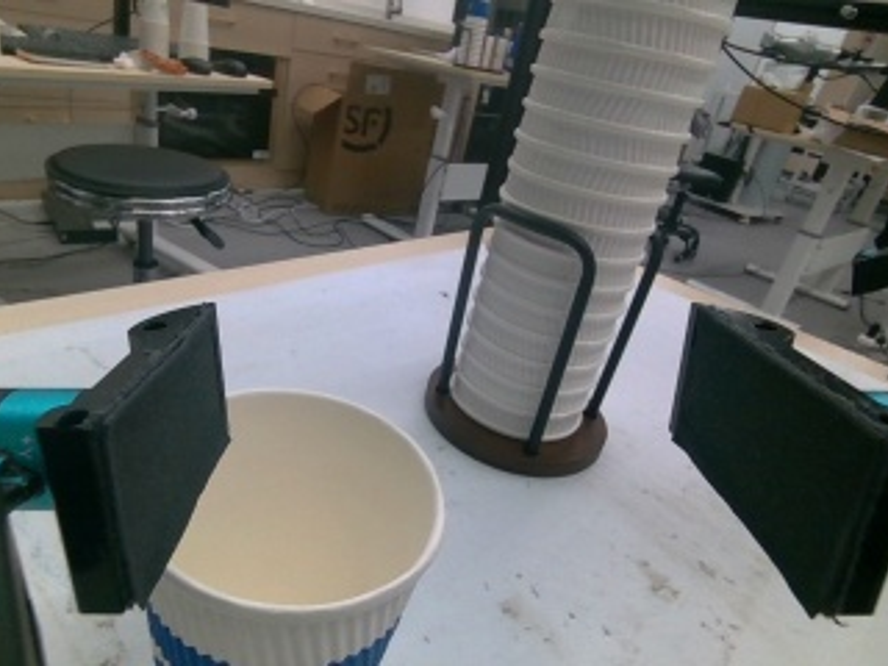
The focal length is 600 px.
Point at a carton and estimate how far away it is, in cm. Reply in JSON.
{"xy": [370, 120], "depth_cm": 259.7}
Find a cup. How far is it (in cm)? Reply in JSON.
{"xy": [312, 534], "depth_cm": 18.6}
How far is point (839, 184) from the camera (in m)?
2.25
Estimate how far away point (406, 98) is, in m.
2.61
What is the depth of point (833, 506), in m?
0.07
